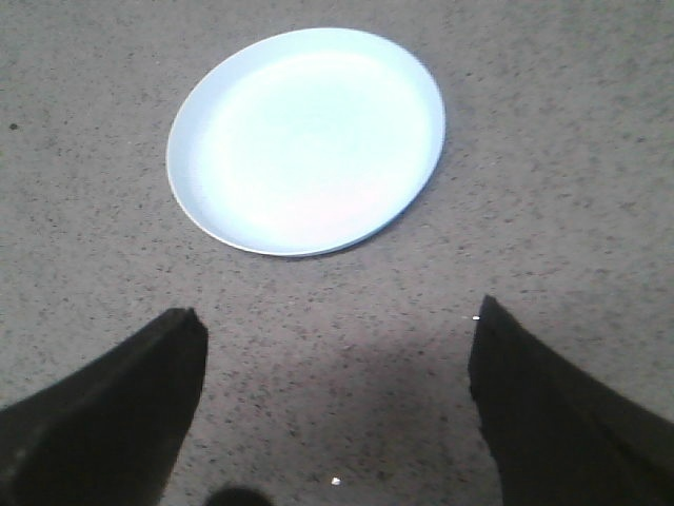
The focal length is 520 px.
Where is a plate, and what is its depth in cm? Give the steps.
Location: (308, 139)
Edge pixels: (169, 142), (442, 142)
Apparent size = 442 - 169 = 273 px
Physical size ≈ 18.2 cm
Depth = focal length * physical size / apparent size = 520 * 18.2 / 273 = 34.7 cm
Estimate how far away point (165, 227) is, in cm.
34.6
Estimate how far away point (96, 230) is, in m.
0.35
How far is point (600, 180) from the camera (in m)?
0.30
